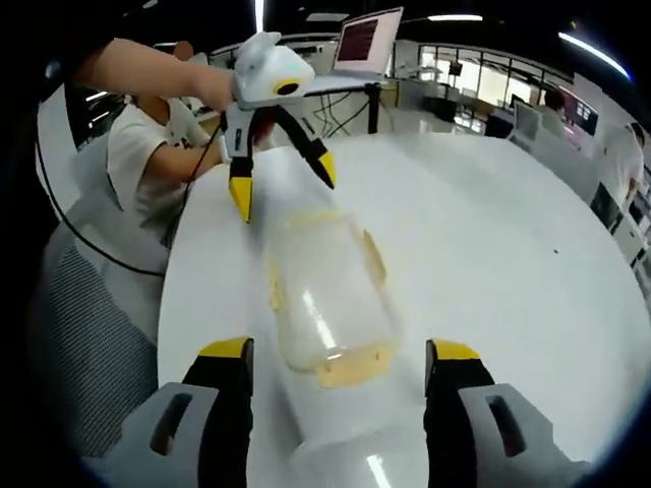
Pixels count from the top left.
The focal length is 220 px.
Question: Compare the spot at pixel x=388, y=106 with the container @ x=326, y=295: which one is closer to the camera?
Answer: the container @ x=326, y=295

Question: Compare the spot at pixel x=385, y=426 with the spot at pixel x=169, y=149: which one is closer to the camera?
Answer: the spot at pixel x=385, y=426

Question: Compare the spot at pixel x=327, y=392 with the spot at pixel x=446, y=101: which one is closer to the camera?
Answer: the spot at pixel x=327, y=392

